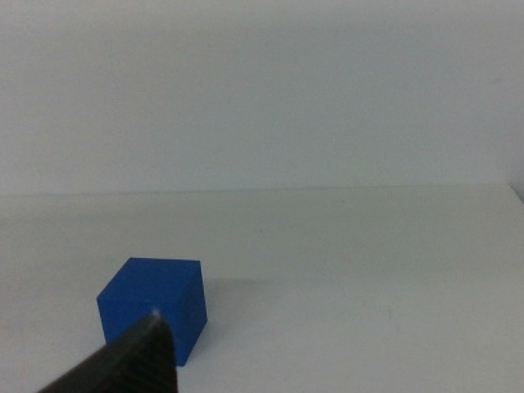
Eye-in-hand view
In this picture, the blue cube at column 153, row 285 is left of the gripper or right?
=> left
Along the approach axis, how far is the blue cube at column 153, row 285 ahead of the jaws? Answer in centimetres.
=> ~24.8 cm
